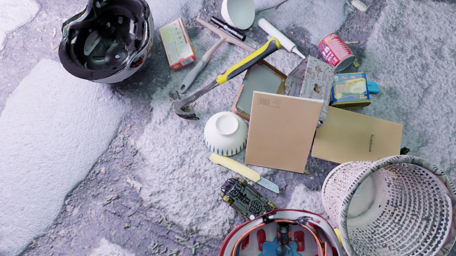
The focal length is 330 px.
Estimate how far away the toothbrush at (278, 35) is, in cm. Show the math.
Edge pixels: (258, 20), (304, 58)
Real span parallel to the image plane ≈ 17.7 cm
Span in pixels = √((304 - 258)² + (58 - 20)²) = 60 px
Depth = focal length · real span / span in pixels = 330 · 17.7 / 60 = 97.3 cm
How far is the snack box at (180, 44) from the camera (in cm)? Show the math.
Edge pixels: (169, 23), (184, 66)
Real span parallel to the image plane ≈ 13.2 cm
Span in pixels = √((184 - 169)² + (66 - 23)²) = 46 px
Depth = focal length · real span / span in pixels = 330 · 13.2 / 46 = 94.7 cm
